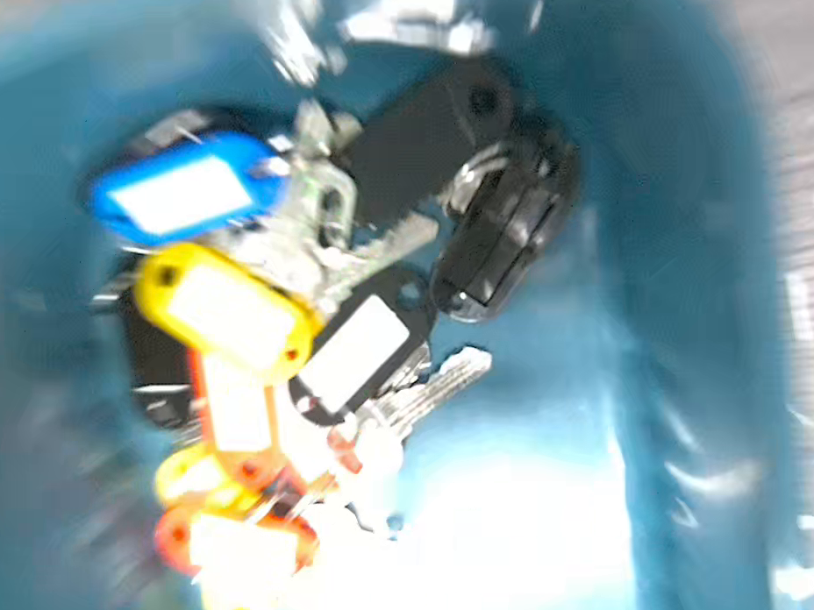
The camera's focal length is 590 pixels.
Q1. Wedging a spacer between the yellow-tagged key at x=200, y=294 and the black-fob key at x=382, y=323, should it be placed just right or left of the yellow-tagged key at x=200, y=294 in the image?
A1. right

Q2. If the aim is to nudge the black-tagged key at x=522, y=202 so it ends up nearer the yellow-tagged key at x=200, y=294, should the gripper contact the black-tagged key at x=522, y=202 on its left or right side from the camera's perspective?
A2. right

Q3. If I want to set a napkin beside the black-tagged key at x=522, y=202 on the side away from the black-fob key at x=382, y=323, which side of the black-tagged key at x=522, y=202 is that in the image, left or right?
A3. right

